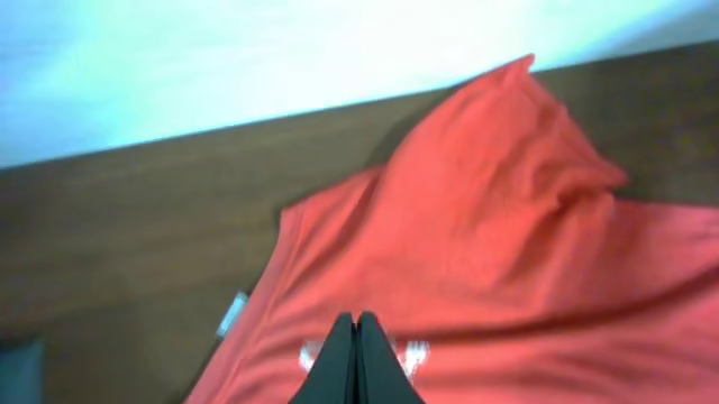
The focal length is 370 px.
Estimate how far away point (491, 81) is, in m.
0.415
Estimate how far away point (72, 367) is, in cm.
30.0
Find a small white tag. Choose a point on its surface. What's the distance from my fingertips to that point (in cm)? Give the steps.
Where the fingertips would meet: at (357, 331), depth ≈ 9.5 cm
Small white tag: at (233, 313), depth ≈ 32.4 cm
Ahead = object depth - fingertip depth = 32.4 - 9.5 = 22.9 cm
Right of the fingertips ≈ -11.3 cm
Down from the fingertips ≈ 6.5 cm
Total distance = √(ahead² + right² + down²) = √(22.9² + (-11.3)² + 6.5²) = 26.4 cm
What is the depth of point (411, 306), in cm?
33.4
